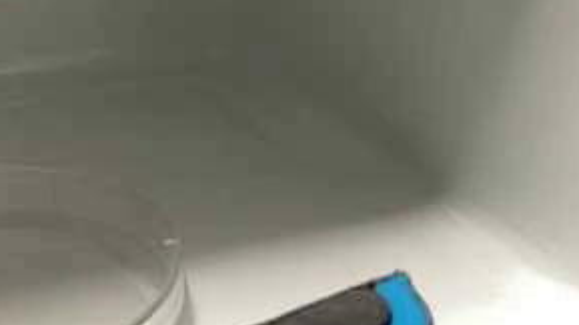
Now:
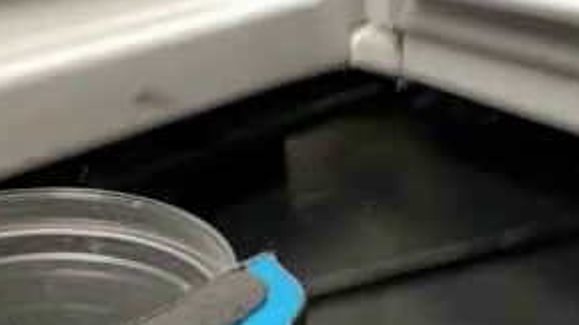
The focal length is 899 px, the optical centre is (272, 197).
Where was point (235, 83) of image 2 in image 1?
out of view
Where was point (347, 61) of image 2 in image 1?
out of view
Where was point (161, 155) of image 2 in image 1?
out of view
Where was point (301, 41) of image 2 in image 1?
out of view
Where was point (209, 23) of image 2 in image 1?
out of view
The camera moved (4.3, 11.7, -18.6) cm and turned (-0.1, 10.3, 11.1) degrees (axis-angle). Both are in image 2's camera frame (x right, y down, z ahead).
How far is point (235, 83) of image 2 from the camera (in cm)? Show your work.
Same point in image 1: out of view, so can't triangulate
Depth by eye ≈ 37.3 cm
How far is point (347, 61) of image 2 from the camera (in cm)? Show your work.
Same point in image 1: out of view, so can't triangulate
Depth by eye ≈ 41.5 cm
